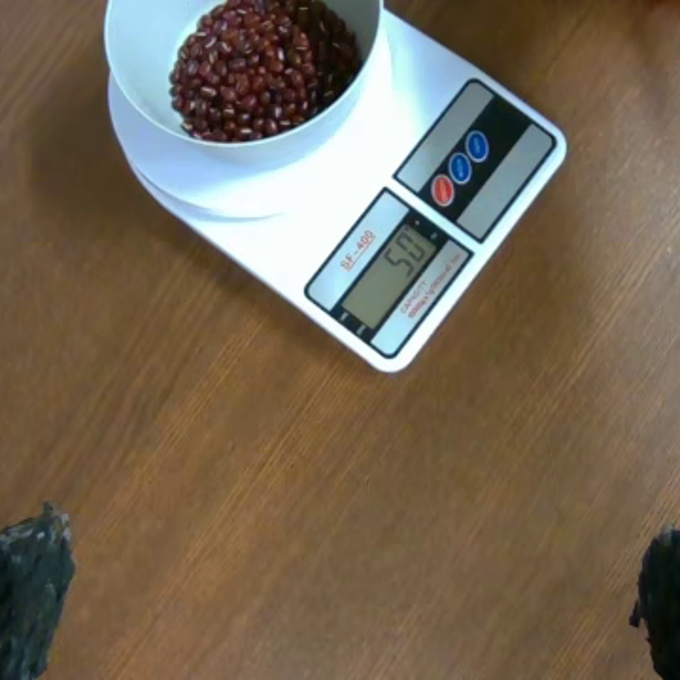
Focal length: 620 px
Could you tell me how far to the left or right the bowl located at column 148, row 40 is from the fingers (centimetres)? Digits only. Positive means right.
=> -10.1
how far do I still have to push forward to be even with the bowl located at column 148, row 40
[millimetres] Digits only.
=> 244
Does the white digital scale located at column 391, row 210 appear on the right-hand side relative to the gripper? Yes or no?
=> yes
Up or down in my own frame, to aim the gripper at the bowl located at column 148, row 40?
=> up
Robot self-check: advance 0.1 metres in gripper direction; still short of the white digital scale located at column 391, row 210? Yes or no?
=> yes
